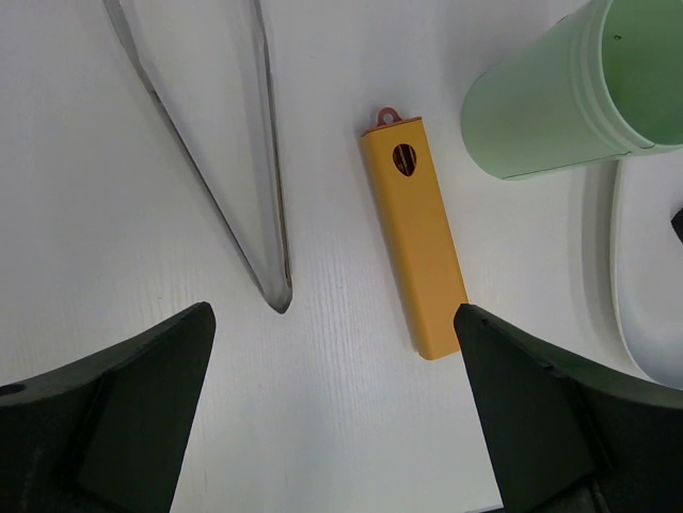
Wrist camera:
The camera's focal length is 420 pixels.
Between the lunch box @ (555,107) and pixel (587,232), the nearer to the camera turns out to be the lunch box @ (555,107).
